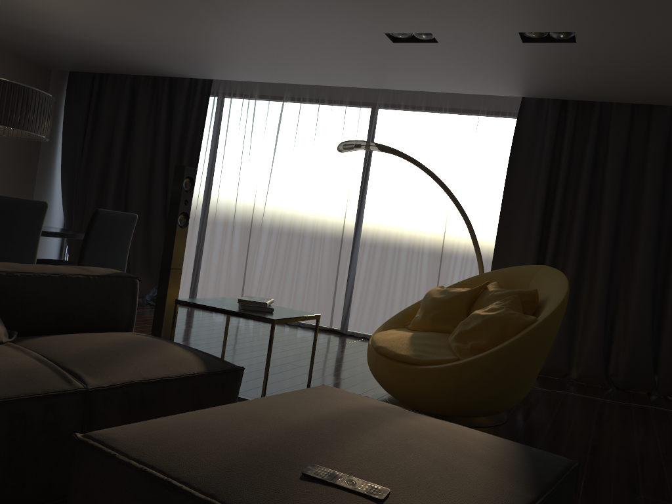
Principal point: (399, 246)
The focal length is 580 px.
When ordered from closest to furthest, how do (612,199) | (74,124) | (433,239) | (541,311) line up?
1. (541,311)
2. (612,199)
3. (433,239)
4. (74,124)

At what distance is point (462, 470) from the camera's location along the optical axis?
1.50 m

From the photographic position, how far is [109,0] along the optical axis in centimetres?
428

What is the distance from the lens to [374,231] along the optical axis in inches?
241

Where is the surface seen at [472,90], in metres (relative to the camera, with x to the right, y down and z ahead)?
(0.67, -1.41, 5.25)

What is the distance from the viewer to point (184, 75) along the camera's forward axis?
243 inches

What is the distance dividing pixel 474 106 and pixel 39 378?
15.8 ft

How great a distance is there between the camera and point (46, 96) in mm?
4054

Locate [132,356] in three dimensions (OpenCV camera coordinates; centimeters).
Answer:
(-102, 42, 219)

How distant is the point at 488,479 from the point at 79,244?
21.5 feet

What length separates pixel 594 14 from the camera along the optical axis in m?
3.40

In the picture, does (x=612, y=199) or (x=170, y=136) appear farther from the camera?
(x=170, y=136)

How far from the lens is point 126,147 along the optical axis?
6763mm

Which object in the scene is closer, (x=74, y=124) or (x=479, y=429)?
(x=479, y=429)

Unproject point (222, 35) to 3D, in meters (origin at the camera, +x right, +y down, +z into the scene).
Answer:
(-1.44, -1.72, 4.70)

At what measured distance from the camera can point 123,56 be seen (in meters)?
5.73

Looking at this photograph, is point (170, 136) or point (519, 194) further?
point (170, 136)

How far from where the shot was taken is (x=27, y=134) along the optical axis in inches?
164

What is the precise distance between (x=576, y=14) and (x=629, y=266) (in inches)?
98.5

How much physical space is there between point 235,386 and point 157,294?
3.68 ft

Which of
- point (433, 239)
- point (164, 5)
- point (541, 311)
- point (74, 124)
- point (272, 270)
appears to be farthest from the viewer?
point (74, 124)

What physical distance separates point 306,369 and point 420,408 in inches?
50.5

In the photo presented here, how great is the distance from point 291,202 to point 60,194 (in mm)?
3090
